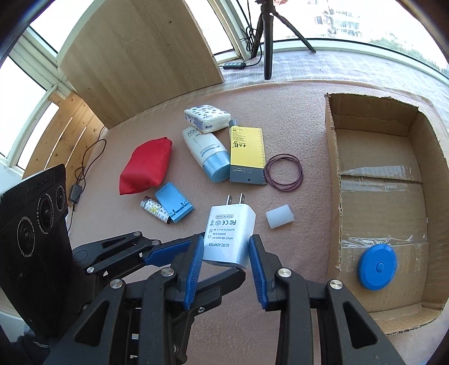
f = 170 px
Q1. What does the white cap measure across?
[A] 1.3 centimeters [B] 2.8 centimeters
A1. B

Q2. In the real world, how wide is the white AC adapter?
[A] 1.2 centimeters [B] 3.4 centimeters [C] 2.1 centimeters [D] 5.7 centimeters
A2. B

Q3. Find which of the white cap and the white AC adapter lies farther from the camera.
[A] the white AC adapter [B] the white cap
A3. B

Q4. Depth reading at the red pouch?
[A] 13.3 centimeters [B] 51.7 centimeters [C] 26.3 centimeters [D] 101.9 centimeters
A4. C

